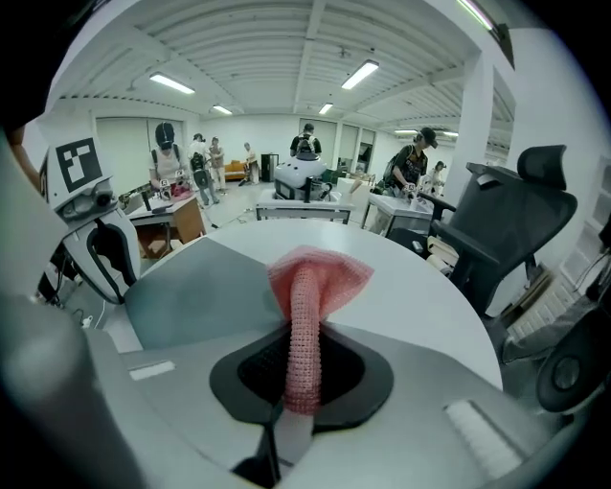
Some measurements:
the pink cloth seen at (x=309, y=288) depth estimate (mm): 96
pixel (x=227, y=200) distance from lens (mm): 3494
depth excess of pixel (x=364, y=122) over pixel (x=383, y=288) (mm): 4707
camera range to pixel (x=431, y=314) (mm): 141
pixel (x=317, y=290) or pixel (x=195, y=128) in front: pixel (x=317, y=290)
